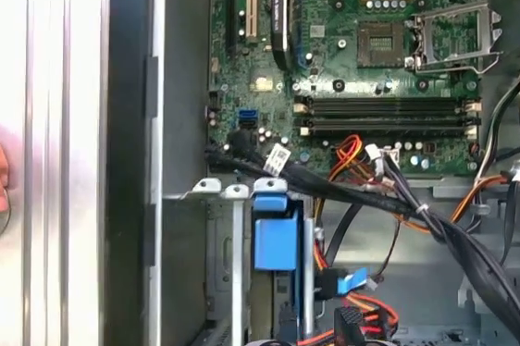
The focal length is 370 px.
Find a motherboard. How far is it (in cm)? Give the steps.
Position in the image: (321, 44)
Edge pixels: (211, 64), (475, 66)
Apparent size = √((475 - 211)² + (66 - 64)²) = 264 px
Real size ≈ 23.1 cm
Distance from the camera = focal length · real size / apparent size = 370 · 23.1 / 264 = 32.4 cm
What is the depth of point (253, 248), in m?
0.195
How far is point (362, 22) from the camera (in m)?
0.332
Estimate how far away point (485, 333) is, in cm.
31.5
